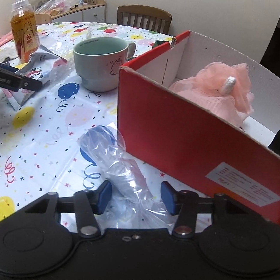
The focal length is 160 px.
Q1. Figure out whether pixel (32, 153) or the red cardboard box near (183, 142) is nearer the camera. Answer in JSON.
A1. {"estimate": "red cardboard box near (183, 142)"}

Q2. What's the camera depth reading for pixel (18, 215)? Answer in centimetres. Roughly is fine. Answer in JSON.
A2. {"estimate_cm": 6}

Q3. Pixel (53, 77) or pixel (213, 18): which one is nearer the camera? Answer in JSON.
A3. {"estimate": "pixel (53, 77)"}

